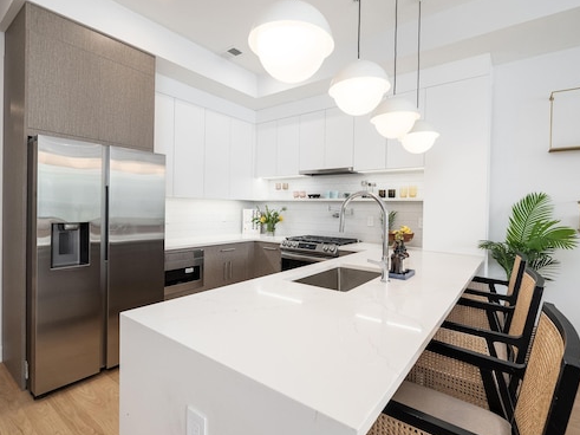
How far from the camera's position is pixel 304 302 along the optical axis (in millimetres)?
1348

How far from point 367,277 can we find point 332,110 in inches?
96.4

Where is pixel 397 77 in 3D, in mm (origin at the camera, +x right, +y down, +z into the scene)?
(1136, -1486, 3329)

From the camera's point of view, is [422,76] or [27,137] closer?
[27,137]

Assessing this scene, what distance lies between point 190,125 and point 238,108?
85 centimetres

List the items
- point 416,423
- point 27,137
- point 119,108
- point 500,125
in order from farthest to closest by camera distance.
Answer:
1. point 500,125
2. point 119,108
3. point 27,137
4. point 416,423

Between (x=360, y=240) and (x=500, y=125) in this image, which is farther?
(x=360, y=240)

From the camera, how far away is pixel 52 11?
7.20ft

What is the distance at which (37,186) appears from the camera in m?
2.03

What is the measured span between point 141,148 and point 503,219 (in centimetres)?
343

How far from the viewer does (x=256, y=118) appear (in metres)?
4.58

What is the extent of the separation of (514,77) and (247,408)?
361cm

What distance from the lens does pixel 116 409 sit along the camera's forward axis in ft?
6.66

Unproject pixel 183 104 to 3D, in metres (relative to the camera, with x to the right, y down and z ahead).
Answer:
(-1.26, -1.33, 3.65)

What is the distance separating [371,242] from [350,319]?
2.77 metres

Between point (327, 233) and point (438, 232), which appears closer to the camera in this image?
point (438, 232)

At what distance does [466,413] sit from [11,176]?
10.3 ft

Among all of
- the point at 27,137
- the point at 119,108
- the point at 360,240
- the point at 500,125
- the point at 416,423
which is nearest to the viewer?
the point at 416,423

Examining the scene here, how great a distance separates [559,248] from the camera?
283 cm

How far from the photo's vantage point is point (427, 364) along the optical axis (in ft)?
4.63

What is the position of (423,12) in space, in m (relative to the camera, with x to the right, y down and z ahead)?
(1.16, -1.79, 2.72)

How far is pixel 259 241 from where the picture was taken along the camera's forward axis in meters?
4.11

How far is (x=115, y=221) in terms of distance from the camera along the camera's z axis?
7.90ft
